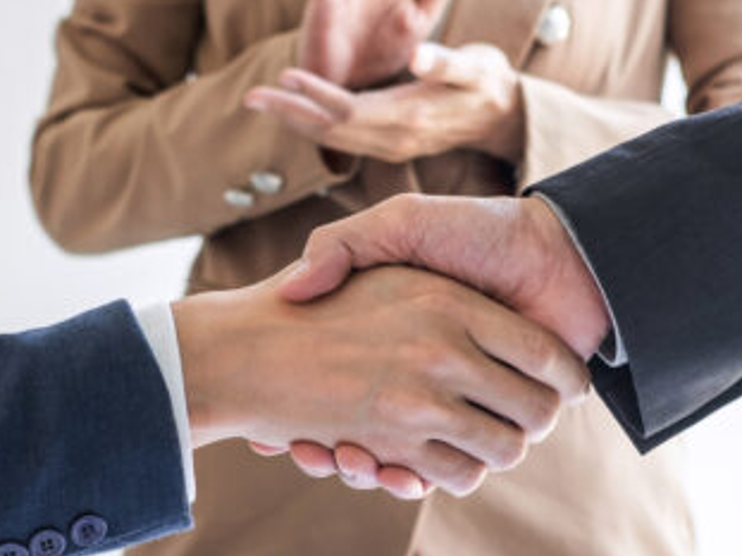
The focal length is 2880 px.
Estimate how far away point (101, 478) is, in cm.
135.5
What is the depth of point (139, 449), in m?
1.357
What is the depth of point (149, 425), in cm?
135.7
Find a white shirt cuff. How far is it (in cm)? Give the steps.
Location: (170, 378)
Edges: (153, 304), (194, 499)
Apparent size = sqrt((194 - 153)^2 + (499 - 304)^2) = 199 px
Real size: about 9.7 cm
Depth = focal length * real size / apparent size = 2880 * 9.7 / 199 = 140.4 cm
